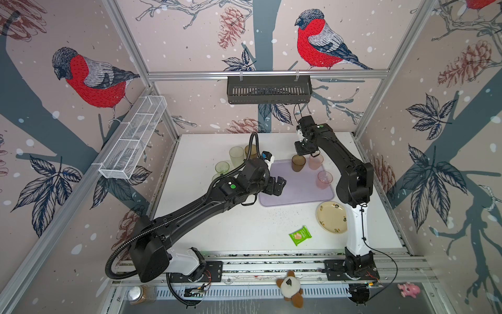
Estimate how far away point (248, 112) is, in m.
1.142
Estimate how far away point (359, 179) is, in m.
0.637
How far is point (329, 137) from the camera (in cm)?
68.1
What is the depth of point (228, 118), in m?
1.179
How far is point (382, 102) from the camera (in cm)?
102.4
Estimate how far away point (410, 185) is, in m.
0.829
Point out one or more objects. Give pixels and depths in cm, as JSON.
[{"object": "pink smooth glass", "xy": [322, 182], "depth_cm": 92.2}, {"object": "pale green tall glass", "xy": [239, 156], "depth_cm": 98.0}, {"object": "lilac plastic tray", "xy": [302, 188], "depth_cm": 99.6}, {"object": "cream patterned plate", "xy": [331, 216], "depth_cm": 87.3}]
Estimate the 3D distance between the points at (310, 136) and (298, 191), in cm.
36.1
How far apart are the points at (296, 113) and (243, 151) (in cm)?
41.1
